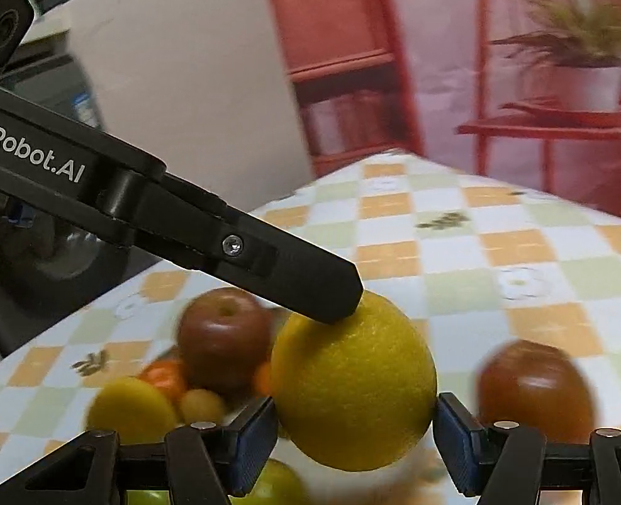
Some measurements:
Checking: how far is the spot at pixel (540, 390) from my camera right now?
17.2 centimeters
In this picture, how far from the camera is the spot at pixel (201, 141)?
123.0 centimeters
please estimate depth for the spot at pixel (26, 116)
7.6 centimeters
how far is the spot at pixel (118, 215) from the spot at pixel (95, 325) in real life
38.0 centimeters
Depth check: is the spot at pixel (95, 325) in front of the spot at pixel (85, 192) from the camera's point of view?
no
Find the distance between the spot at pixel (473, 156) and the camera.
81.1 centimeters
